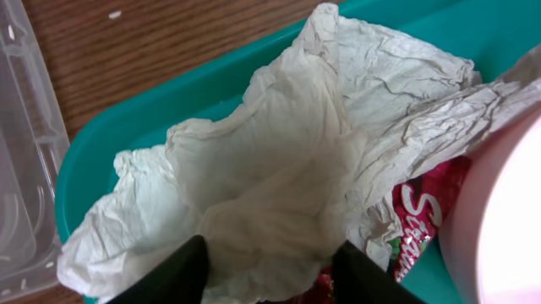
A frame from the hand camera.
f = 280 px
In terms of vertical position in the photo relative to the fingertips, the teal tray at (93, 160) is further up.
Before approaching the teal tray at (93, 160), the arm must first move 8.4 cm left and 1.2 cm up.
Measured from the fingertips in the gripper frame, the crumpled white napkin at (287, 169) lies 0.6 cm right, 2.9 cm up and 0.6 cm forward.
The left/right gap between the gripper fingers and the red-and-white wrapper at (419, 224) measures 5.2 cm right.
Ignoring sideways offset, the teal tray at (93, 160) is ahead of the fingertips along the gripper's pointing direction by 4.4 cm.
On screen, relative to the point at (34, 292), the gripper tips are higher.
